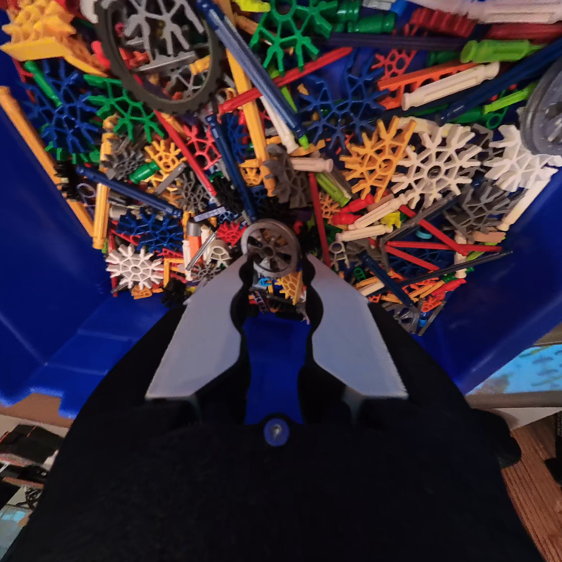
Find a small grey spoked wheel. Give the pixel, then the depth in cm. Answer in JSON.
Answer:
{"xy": [270, 252], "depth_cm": 14.2}

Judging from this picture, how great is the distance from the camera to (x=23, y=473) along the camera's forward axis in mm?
2609

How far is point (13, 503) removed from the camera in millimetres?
3139

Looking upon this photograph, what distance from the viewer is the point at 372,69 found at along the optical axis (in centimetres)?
10.1

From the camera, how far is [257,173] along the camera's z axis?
5.12 inches

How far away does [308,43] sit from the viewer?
0.087 meters

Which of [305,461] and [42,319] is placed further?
[42,319]

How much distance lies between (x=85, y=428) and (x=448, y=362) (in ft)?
0.659

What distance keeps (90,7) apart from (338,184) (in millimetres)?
117

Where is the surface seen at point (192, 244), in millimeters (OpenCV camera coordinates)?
(-60, -25, 160)

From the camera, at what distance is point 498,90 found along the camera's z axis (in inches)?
3.63

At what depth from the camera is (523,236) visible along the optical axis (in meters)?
0.128

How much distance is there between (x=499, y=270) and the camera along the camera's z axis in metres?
0.139

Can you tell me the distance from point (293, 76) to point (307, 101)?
0.011 meters

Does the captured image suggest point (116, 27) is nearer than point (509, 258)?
Yes

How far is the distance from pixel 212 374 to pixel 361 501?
4.4 centimetres

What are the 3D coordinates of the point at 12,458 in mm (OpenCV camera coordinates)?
(-351, 232, 308)

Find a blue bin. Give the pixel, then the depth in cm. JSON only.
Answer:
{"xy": [45, 273], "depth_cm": 14.4}

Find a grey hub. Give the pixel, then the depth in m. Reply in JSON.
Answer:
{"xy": [158, 51], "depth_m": 0.092}

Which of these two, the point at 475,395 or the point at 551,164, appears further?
the point at 475,395
